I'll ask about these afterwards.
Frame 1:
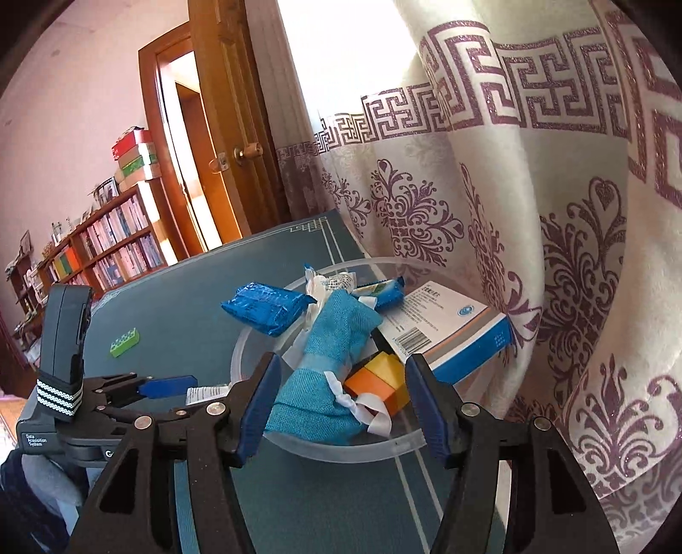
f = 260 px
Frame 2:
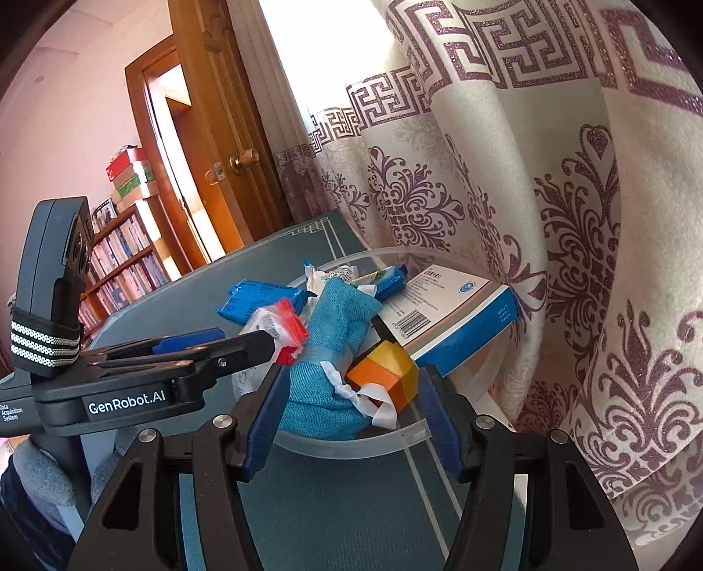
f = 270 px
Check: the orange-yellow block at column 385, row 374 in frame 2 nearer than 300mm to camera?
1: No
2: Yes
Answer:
2
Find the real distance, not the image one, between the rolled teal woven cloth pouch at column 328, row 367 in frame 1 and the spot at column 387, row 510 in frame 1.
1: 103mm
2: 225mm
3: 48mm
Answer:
1
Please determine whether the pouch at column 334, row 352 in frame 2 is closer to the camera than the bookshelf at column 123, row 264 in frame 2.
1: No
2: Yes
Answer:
2
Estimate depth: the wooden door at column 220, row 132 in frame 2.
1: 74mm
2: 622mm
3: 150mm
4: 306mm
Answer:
2
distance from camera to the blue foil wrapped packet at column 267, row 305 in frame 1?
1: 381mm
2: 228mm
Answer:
2
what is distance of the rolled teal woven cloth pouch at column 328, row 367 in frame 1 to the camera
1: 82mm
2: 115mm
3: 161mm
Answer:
3
